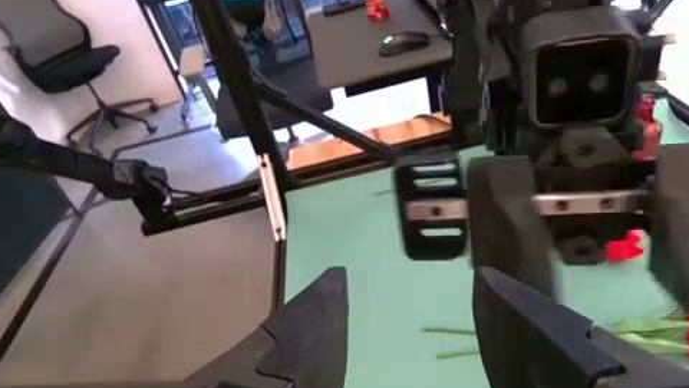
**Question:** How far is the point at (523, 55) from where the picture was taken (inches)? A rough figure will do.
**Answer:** 8 inches

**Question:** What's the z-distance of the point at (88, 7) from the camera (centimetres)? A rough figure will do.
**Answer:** 331 centimetres

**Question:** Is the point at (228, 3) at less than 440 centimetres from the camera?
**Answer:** yep

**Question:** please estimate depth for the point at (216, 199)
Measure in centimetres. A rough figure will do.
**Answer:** 95 centimetres

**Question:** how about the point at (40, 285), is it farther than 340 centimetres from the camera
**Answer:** nope

